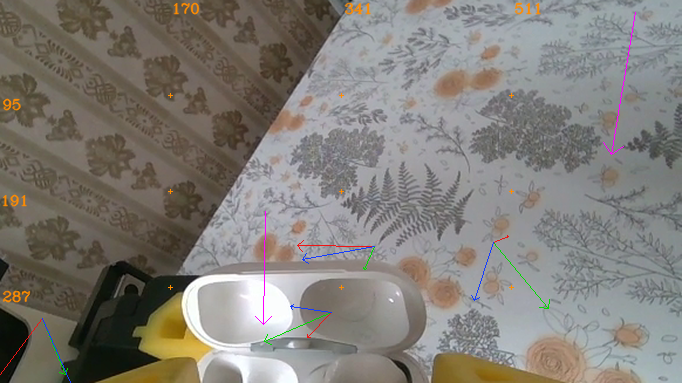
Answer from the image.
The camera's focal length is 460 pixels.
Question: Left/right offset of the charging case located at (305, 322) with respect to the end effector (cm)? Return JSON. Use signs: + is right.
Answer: {"right_cm": -0.2}

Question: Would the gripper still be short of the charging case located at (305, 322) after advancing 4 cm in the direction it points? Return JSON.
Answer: {"answer": false}

